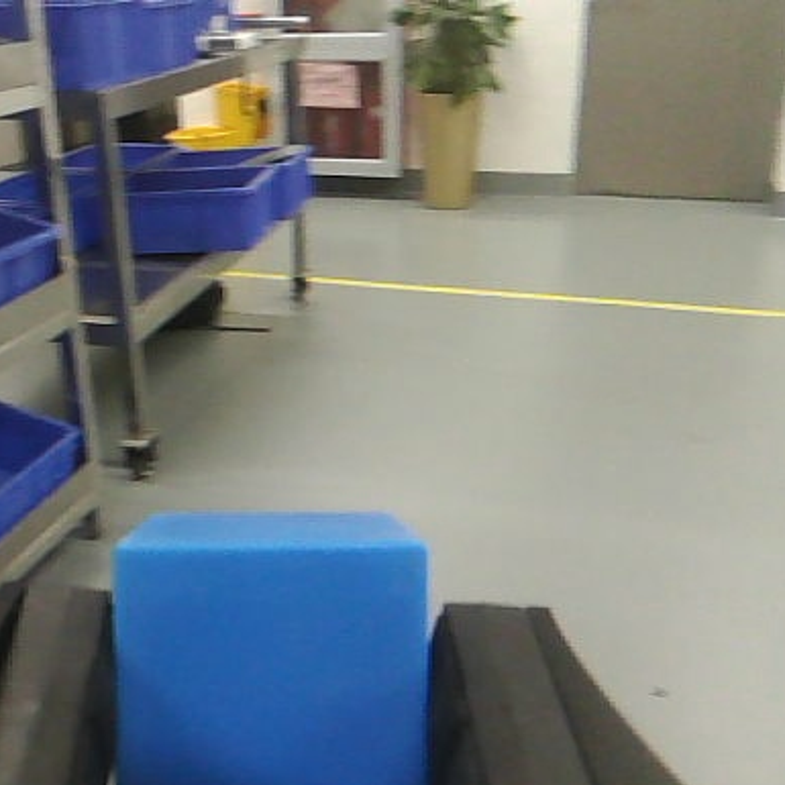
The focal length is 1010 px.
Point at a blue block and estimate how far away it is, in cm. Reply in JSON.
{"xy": [270, 631], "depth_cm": 10.6}
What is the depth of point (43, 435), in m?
2.013
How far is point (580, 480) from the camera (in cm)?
224.3
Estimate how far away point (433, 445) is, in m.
2.447
